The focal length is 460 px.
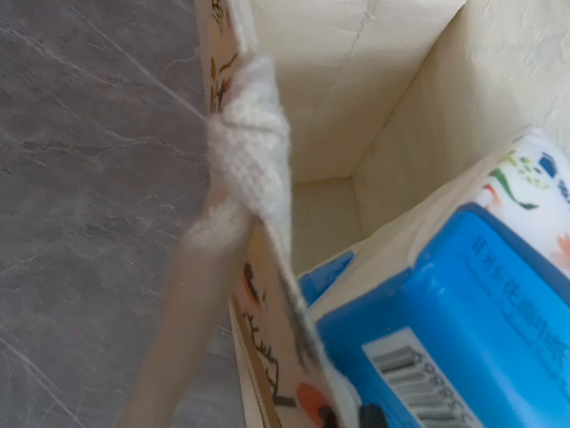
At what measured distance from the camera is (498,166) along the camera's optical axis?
0.11 m

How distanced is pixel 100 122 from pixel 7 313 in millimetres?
150

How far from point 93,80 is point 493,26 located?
353mm

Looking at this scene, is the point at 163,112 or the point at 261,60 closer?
the point at 261,60

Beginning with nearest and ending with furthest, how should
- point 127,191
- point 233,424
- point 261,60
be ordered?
point 261,60, point 233,424, point 127,191

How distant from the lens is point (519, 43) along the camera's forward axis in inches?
6.72

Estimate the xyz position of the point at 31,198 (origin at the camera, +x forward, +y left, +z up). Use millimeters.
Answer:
(392, 191, 14)

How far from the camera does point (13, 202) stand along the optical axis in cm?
39.1

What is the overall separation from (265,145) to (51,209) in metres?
0.35

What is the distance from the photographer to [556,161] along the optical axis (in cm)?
11.3

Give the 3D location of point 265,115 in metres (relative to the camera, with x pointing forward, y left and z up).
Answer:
(0.084, 0.003, 0.017)

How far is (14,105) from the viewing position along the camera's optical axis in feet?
1.36

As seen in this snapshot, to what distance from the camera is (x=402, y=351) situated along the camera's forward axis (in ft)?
0.33

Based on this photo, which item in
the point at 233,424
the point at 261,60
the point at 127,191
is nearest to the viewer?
the point at 261,60

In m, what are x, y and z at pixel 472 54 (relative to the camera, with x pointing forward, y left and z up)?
(0.188, -0.084, 0.067)

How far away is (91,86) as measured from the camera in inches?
16.60

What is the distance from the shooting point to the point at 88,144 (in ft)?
1.33

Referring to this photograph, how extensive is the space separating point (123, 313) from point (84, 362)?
0.122 feet

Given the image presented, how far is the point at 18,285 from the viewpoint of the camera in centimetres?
37.3

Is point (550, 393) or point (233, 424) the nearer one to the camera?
point (550, 393)

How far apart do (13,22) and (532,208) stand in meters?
0.47

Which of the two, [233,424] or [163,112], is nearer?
[233,424]

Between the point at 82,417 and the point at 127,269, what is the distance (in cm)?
9.5
